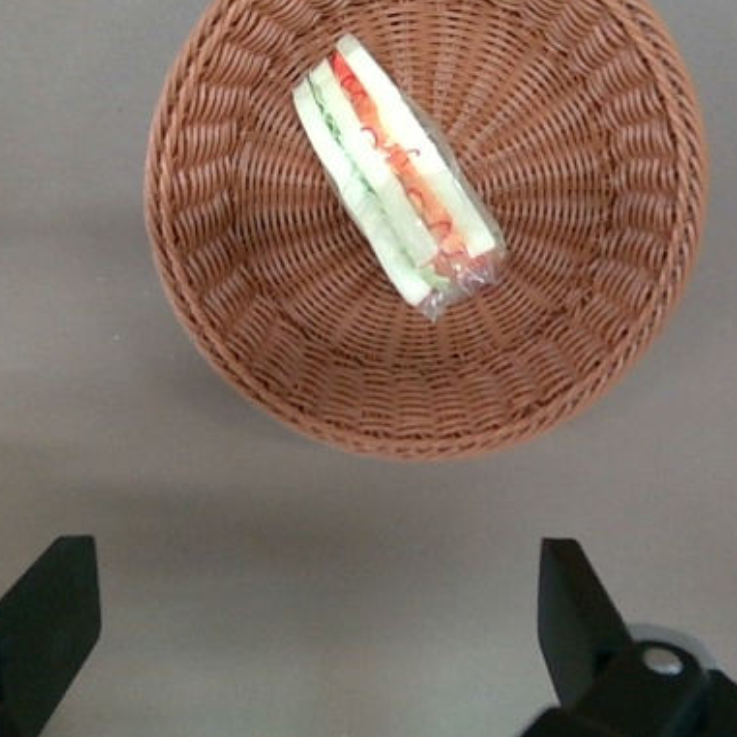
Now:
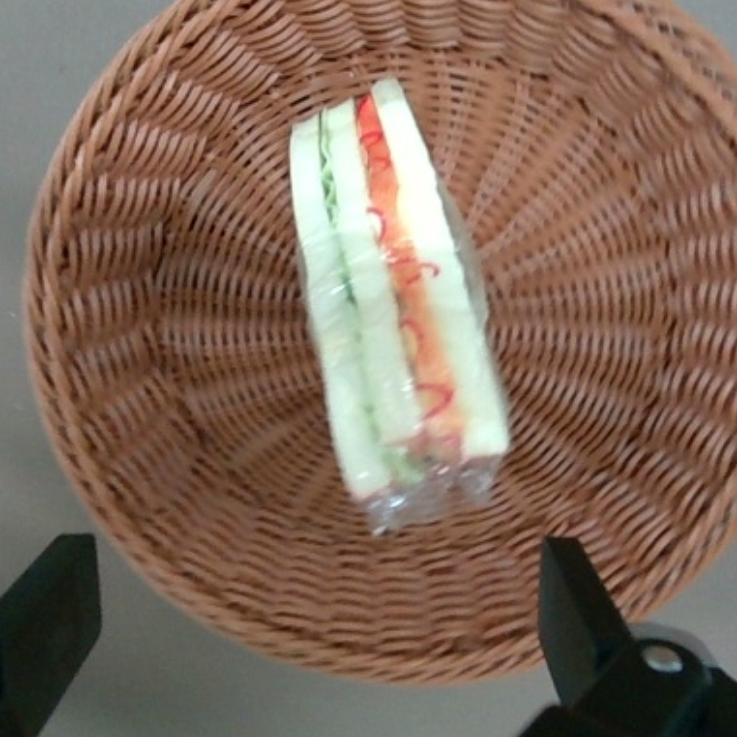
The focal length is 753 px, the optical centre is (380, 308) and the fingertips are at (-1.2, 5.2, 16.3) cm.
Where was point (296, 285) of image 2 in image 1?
[333, 199]
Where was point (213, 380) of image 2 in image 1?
[299, 288]
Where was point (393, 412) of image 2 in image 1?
[418, 245]
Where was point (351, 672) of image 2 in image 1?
[462, 450]
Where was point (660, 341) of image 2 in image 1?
[602, 151]
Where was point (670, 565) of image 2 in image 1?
[653, 304]
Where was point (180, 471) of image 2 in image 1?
[298, 358]
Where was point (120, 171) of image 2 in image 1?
[190, 164]
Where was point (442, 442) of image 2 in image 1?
[455, 254]
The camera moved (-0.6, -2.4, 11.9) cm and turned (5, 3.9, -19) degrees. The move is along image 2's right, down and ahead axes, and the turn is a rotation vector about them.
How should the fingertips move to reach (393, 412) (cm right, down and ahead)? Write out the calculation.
Match in image 1: (418, 245)
Lens distortion: small
With the camera's turn undone = (418, 245) rotated by (-5, -3.9, 19) degrees = (375, 317)
Shift in y = 317 − 412 = -95 px
Pixels from centre = 317 − 308 = 9 px
Depth = (focal length × move down − pixels from centre × move ahead) / shift = (753 × (-2.4) − 9 × 11.9) / (-95) = (-1807.2 − 107.1) / (-95) = -1914.3 / (-95) = 20.2 cm
Right of the camera = (x − centre x) × depth / focal length = (393 − 380) × 20.2 / 753 = 0.3 cm
Down from the camera = (y − centre y) × depth / focal length = (412 − 308) × 20.2 / 753 = 2.8 cm
Offset = (right, down, depth) − fingertips = (0.3, 2.8, 20.2) − (-1.2, 5.2, 16.3) = (1.5, -2.4, 3.9) cm
Between the fingers? no
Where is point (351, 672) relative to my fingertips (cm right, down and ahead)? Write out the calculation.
Match in image 1: (462, 450)
Lens distortion: small
With the camera's turn undone = (462, 450) rotated by (-5, -3.9, 19) degrees = (350, 529)
Shift in y = 529 − 672 = -143 px
Pixels from centre = 529 − 308 = 221 px
Depth = (focal length × move down − pixels from centre × move ahead) / shift = (753 × (-2.4) − 221 × 11.9) / (-143) = (-1807.2 − 2629.9) / (-143) = -4437.1 / (-143) = 31.0 cm
Right of the camera = (x − centre x) × depth / focal length = (351 − 380) × 31.0 / 753 = -1.2 cm
Down from the camera = (y − centre y) × depth / focal length = (672 − 308) × 31.0 / 753 = 15.0 cm
Offset = (right, down, depth) − fingertips = (-1.2, 15.0, 31.0) − (-1.2, 5.2, 16.3) = (0.0, 9.8, 14.7) cm
Between the fingers? no
